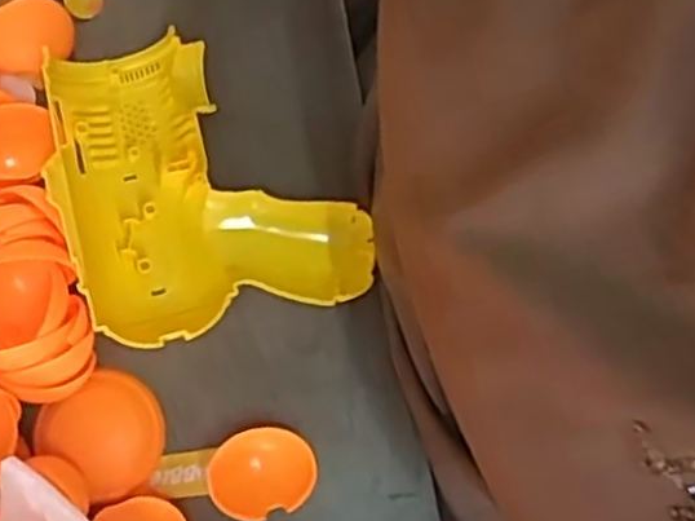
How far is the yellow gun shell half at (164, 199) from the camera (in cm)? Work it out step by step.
Endpoints: (142, 49), (209, 330)
Actual size ≈ 12.2 cm
Apparent size = sqrt((209 - 142)^2 + (330 - 49)^2) = 289 px
Focal length ≈ 900 px
Depth = focal length * actual size / apparent size = 900 * 12.2 / 289 = 38.0 cm
